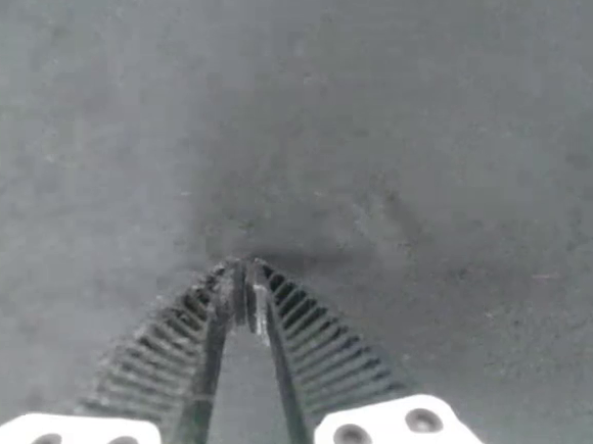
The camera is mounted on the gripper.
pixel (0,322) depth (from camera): 12.8cm
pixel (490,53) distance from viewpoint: 11.9cm
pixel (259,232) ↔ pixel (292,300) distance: 2.6cm
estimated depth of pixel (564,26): 11.8cm
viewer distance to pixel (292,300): 10.9cm
